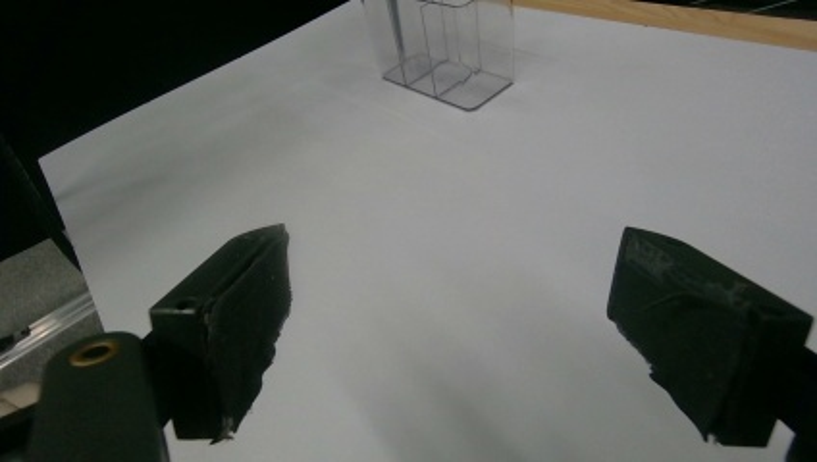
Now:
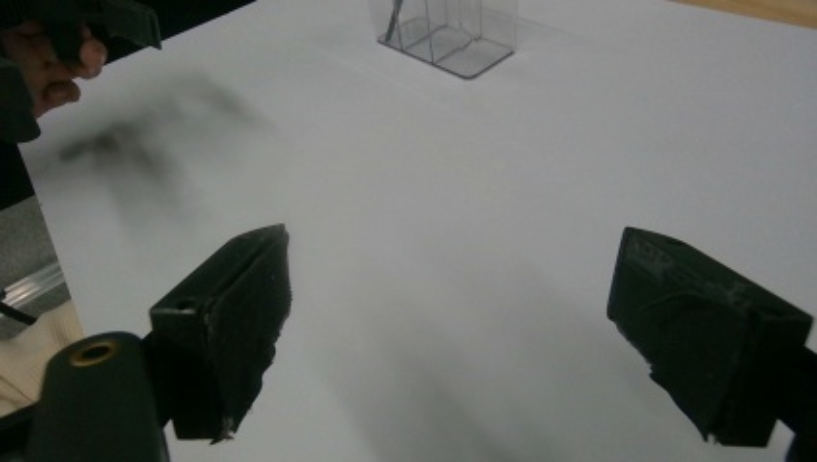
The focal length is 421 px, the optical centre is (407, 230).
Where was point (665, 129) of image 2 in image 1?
[663, 152]
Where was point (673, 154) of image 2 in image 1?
[671, 176]
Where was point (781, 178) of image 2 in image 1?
[779, 195]
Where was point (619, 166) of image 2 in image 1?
[619, 189]
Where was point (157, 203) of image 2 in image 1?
[176, 240]
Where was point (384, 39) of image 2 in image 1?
[389, 76]
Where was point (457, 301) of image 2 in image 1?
[466, 326]
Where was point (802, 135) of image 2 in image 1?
[797, 152]
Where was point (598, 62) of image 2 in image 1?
[594, 89]
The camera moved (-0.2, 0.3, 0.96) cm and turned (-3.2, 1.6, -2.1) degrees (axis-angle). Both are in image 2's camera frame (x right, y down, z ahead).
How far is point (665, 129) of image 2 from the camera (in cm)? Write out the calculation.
Match in image 1: (663, 152)
Lens distortion: small
Corrected for the turn = (663, 152) rotated by (3.2, -1.6, 2.1) degrees = (653, 138)
Parallax in x = 653 - 665 = -12 px
Pixels from centre = 653 - 407 = 246 px
Depth = (focal length × move right - pixels from centre × move ahead) / parallax = (421 × (-0.2) - 246 × 0.96) / (-12) = (-84.2 - 236.16) / (-12) = -320.36 / (-12) = 26.7 cm
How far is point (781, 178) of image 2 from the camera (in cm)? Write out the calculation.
Match in image 1: (779, 195)
Lens distortion: small
Corrected for the turn = (779, 195) rotated by (3.2, -1.6, 2.1) degrees = (762, 186)
Parallax in x = 762 - 781 = -19 px
Pixels from centre = 762 - 407 = 355 px
Depth = (focal length × move right - pixels from centre × move ahead) / parallax = (421 × (-0.2) - 355 × 0.96) / (-19) = (-84.2 - 340.8) / (-19) = -425 / (-19) = 22.4 cm
